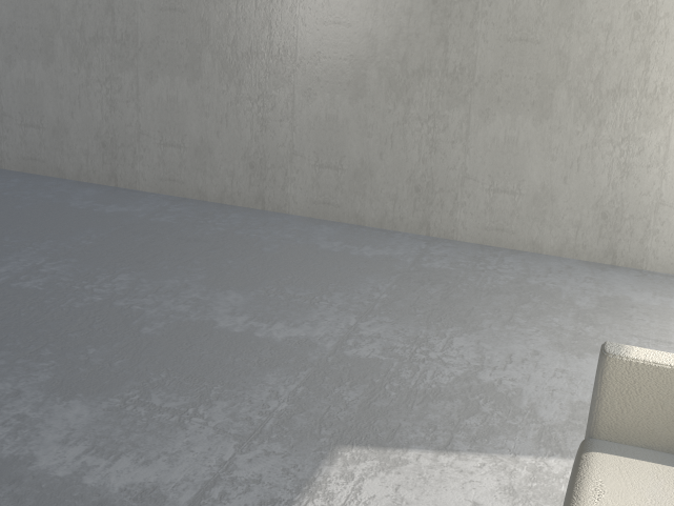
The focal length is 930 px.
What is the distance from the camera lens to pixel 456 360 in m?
3.63

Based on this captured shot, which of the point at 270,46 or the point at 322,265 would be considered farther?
the point at 270,46

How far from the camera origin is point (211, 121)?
5460mm

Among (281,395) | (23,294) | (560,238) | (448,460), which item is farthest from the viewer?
(560,238)

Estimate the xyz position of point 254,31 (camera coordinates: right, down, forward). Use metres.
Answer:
(-0.46, -1.24, 5.22)

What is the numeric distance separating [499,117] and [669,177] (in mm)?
897

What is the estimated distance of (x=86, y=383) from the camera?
3242 millimetres

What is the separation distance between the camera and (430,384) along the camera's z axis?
11.2 feet

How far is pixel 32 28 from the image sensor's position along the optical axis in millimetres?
5695

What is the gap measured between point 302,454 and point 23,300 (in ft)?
5.50

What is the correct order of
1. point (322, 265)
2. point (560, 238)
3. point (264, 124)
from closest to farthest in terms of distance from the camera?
point (322, 265) → point (560, 238) → point (264, 124)

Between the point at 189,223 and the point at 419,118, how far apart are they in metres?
1.38

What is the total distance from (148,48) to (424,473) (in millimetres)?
3516

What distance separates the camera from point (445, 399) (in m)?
3.30

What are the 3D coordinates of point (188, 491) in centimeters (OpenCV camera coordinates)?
(-42, 68, 264)

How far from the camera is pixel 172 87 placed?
5.48 meters

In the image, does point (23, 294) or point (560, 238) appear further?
point (560, 238)

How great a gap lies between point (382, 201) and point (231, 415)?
2386 mm

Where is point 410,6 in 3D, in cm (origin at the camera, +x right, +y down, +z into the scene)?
(38, -128, 489)

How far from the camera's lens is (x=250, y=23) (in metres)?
5.22

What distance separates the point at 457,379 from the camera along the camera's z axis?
347 centimetres

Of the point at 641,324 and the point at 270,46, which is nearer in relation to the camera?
the point at 641,324

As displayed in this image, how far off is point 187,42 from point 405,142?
4.59 feet
